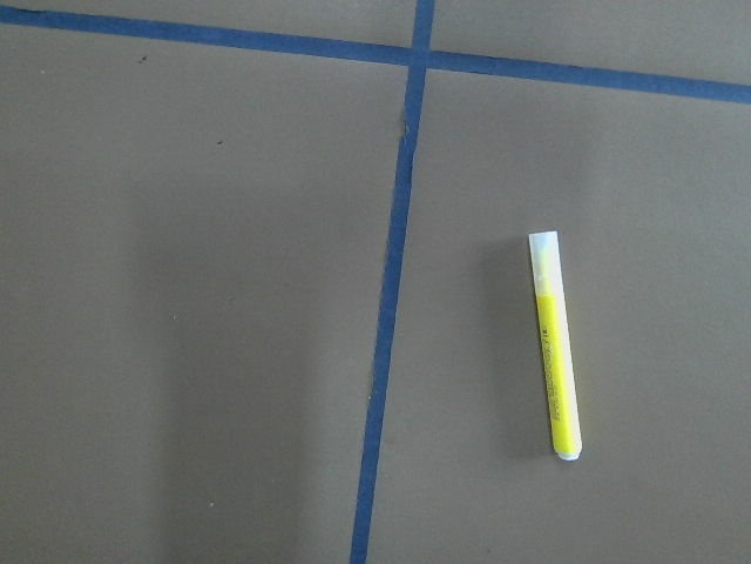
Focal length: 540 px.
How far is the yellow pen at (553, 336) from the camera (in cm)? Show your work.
Physical size ≈ 13.4 cm
Opposite edges: (542, 233), (568, 460)
Size in the image = √((568 - 542)² + (460 - 233)²) = 228 px
Distance = focal length × physical size / size in the image = 540 × 13.4 / 228 = 31.7 cm
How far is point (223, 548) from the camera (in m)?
0.33
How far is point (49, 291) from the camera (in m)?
0.33
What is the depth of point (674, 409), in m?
0.32
